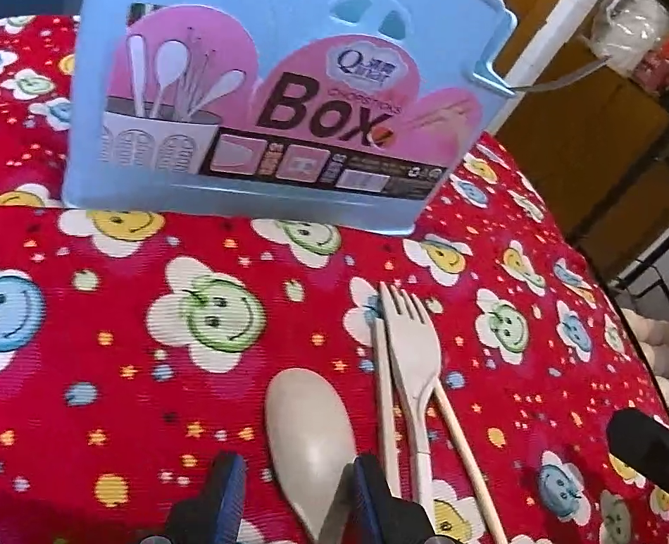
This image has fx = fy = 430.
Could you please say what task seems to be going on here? The gripper seems to be reaching down to pick up the spoon.
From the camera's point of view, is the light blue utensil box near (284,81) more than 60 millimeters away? yes
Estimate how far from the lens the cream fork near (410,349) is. Approximately 163 millimeters.
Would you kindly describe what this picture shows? A gripper is positioned over a cream spoon, next to a fork and two thin sticks, on a red cloth with smiling flowers, with a light blue plastic box behind them.
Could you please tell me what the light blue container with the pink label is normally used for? Holding chopsticks and other utensils
